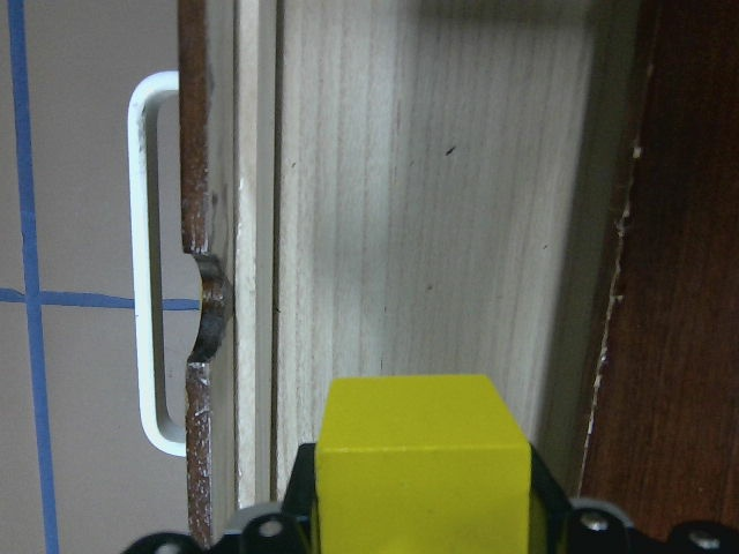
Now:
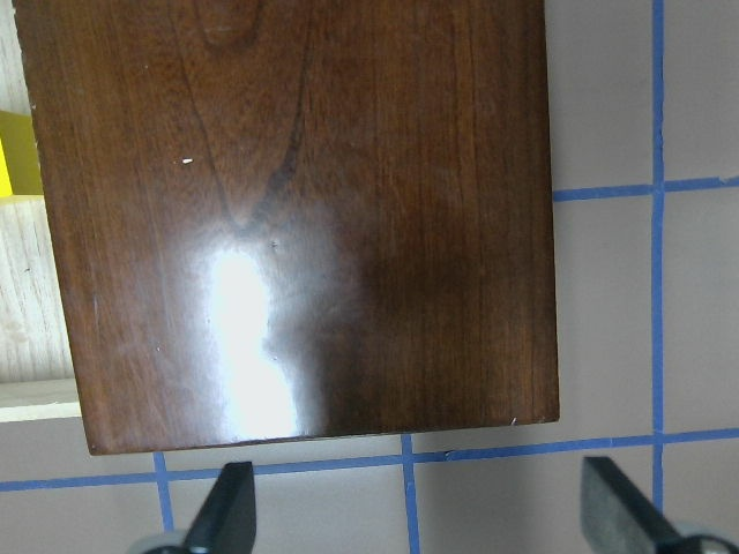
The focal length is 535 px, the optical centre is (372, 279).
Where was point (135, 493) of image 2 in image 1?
out of view
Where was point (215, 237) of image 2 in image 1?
out of view
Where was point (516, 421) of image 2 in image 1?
out of view
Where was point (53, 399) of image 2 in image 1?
out of view
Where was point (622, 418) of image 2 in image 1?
out of view
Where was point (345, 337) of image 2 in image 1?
out of view
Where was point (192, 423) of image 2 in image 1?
out of view
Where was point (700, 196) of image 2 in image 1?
out of view
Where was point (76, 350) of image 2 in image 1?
out of view
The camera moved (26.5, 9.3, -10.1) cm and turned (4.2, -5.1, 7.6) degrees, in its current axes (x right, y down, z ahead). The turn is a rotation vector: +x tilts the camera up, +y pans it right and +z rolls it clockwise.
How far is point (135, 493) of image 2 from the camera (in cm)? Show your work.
Match in image 1: out of view, so can't triangulate
Depth ≈ 52.6 cm
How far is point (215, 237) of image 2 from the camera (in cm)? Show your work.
Match in image 1: out of view, so can't triangulate
Depth ≈ 27.5 cm
